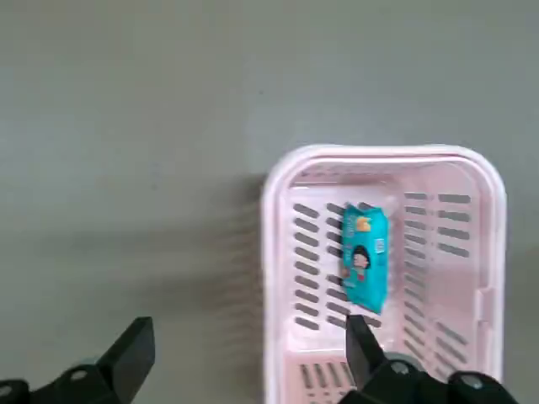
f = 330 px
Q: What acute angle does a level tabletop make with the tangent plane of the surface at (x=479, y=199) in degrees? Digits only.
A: 83
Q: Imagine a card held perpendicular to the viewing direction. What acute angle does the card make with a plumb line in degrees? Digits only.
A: 85
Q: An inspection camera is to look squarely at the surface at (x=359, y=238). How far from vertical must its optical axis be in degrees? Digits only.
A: 64
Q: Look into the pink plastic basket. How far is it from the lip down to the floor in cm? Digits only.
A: 15.1
